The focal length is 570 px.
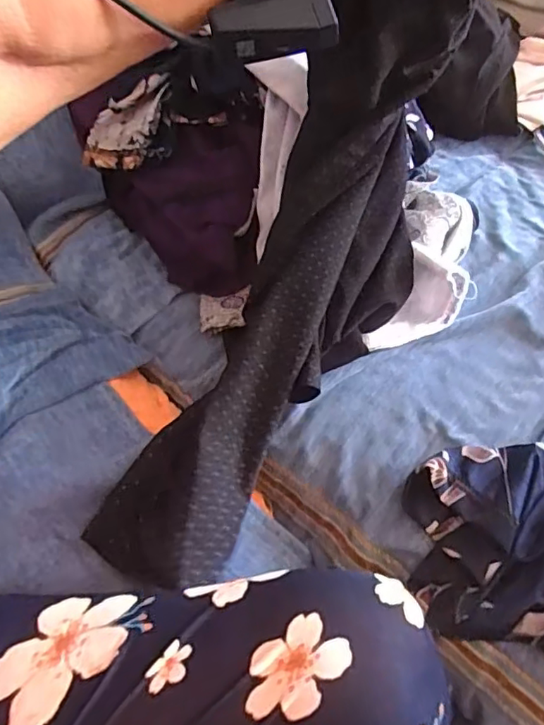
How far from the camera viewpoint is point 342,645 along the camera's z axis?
0.946 feet

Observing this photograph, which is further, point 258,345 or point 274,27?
point 258,345

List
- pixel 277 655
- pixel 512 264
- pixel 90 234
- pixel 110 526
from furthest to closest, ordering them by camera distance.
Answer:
pixel 90 234
pixel 512 264
pixel 110 526
pixel 277 655

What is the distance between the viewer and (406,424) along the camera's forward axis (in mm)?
437

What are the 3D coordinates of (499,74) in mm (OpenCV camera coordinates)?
(288, -369, 648)

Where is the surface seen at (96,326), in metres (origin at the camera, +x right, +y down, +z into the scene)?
(-0.155, -0.037, 0.534)

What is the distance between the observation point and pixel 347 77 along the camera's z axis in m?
0.397

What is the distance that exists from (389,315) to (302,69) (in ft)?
0.764

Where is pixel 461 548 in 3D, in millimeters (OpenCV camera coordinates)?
(124, 118, 373)

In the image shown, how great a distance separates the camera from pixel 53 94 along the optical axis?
305 mm

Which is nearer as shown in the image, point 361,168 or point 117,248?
point 361,168

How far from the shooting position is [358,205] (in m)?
0.430

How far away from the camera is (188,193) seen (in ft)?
1.624

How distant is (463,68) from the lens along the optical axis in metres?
0.647

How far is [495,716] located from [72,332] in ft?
1.383

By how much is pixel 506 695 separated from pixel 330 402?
0.217m

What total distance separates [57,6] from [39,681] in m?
0.328

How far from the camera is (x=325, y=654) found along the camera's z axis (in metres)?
0.288

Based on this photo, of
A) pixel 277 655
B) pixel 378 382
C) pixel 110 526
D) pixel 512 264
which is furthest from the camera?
pixel 512 264

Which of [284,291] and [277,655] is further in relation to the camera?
[284,291]

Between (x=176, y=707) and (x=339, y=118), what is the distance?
37.6 centimetres

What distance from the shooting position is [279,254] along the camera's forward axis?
43.9 centimetres

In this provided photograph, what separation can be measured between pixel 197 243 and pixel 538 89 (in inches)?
19.10
